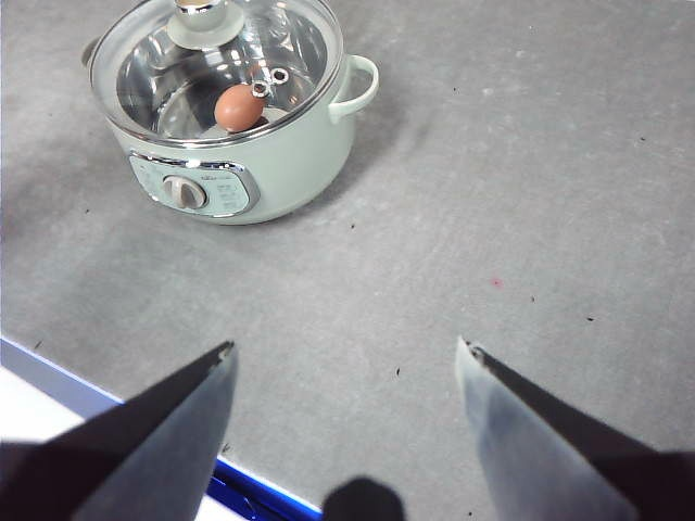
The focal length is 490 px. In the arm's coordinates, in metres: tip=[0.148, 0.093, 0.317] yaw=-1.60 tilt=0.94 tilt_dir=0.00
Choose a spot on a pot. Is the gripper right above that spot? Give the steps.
Pot: pixel (288, 168)
Spot straight below the gripper: (366, 495)
Error right in the image ≈ -0.070 m
Error up in the image ≈ 0.262 m
Image right, in the arm's axes = (cos(yaw), sin(yaw)) = (cos(-1.60), sin(-1.60)) = (-0.029, -1.000)
Image up, in the arm's axes = (-sin(yaw), cos(yaw)) = (1.000, -0.029)
Move = error right × image right + error up × image up = -0.070 × (-0.029, -1.000) + 0.262 × (1.000, -0.029) = (0.264, 0.062) m
New position = tip + move = (0.148, 0.093) + (0.264, 0.062) = (0.412, 0.155) m
Length of the move = √(0.264² + 0.062²) = 0.271 m
Lined up (within 0.02 m)? 0.271 ≥ 0.02, so no
